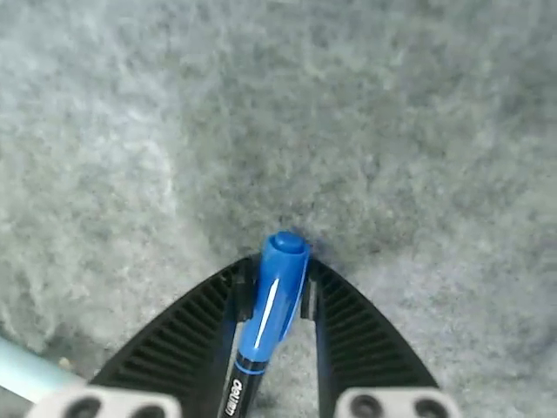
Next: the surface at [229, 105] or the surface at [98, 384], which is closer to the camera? Of the surface at [229, 105] and the surface at [98, 384], the one in front from the camera's view is the surface at [98, 384].
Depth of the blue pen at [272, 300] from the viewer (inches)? The z-distance from the camera to the blue pen at [272, 300] is 4.5 inches.
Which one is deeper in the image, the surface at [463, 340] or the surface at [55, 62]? Measured from the camera, the farther of the surface at [55, 62] and the surface at [463, 340] is the surface at [463, 340].
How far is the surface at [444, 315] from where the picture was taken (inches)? The surface at [444, 315] lies at roughly 5.0 inches from the camera.
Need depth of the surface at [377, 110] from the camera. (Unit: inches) The distance from the camera to the surface at [377, 110] comes out to 4.1 inches.
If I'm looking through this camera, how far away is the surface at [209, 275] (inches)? The image puts the surface at [209, 275] at a depth of 4.9 inches.
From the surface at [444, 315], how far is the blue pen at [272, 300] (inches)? The real-world distance between the surface at [444, 315] and the blue pen at [272, 300] is approximately 2.3 inches.
